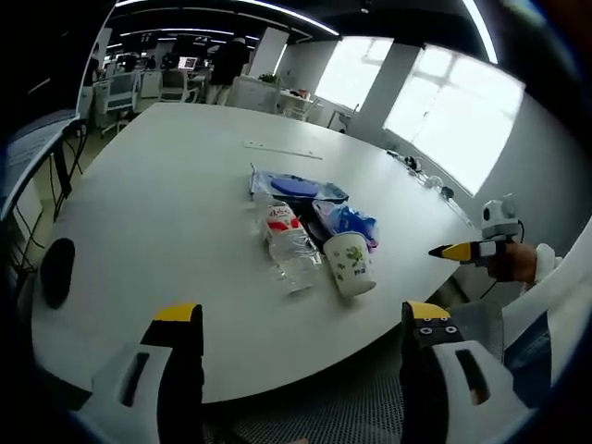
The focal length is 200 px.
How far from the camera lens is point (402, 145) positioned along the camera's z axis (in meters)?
2.408

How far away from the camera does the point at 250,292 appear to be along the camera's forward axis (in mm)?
227

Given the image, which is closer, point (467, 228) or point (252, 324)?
point (252, 324)

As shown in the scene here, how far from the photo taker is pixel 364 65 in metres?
2.798

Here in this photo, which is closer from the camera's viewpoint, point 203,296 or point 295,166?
point 203,296

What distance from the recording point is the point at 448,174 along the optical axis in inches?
76.41

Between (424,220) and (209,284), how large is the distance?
744mm

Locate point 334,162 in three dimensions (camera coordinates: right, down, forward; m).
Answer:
(0.125, -0.222, 0.723)

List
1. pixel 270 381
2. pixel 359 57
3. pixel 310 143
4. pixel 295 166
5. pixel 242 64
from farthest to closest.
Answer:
pixel 359 57 > pixel 242 64 > pixel 310 143 > pixel 295 166 > pixel 270 381

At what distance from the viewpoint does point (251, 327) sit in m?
0.192

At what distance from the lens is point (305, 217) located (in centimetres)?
37.8

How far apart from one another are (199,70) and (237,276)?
12.342ft

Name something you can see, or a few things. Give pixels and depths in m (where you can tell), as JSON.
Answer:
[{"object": "thin pale strip", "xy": [281, 151], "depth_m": 0.615}, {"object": "white table", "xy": [166, 185], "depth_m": 0.305}, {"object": "paper cup", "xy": [351, 264], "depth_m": 0.261}, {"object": "clear plastic bottle", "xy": [289, 244]}]

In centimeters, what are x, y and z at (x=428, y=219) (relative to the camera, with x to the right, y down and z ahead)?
(52.6, -0.1, 68.7)

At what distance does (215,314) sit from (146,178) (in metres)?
0.310

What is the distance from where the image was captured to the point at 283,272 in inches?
10.63

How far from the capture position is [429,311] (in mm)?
76

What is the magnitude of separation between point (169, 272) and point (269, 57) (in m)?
6.197
